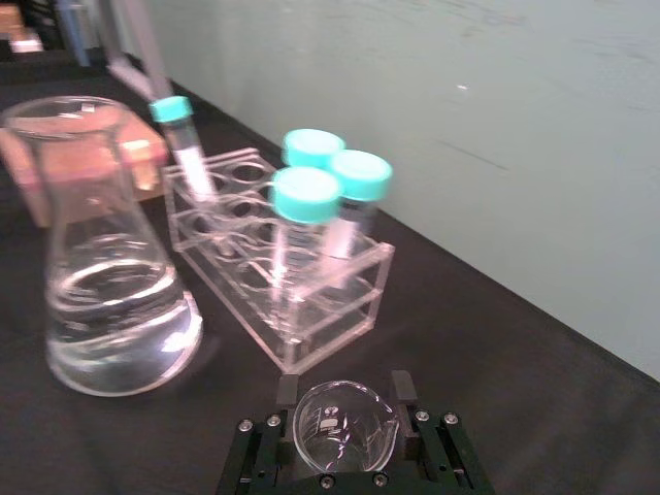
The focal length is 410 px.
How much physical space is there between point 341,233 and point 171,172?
0.141 m

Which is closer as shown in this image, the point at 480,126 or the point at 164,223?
the point at 164,223

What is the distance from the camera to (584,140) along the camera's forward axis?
1.616ft

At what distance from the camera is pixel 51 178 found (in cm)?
16.6

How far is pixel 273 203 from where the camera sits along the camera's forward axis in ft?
0.670

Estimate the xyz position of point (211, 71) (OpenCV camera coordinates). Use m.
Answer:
(-0.293, -0.445, 1.016)

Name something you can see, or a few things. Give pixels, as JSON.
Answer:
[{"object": "small clear beaker", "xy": [344, 425]}]

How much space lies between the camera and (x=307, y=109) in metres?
0.823

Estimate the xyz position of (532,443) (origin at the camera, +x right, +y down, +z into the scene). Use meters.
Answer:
(0.121, 0.116, 0.238)

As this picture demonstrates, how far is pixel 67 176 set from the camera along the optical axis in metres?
0.165

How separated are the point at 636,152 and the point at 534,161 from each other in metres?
0.114

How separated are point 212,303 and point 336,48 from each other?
0.582 m

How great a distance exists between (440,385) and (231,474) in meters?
0.182

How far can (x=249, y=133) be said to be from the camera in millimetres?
521

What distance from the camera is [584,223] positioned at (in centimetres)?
53.1

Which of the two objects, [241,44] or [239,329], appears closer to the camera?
[239,329]

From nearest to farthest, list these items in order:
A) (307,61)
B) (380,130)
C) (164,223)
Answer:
(164,223)
(380,130)
(307,61)

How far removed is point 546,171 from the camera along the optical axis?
540 millimetres
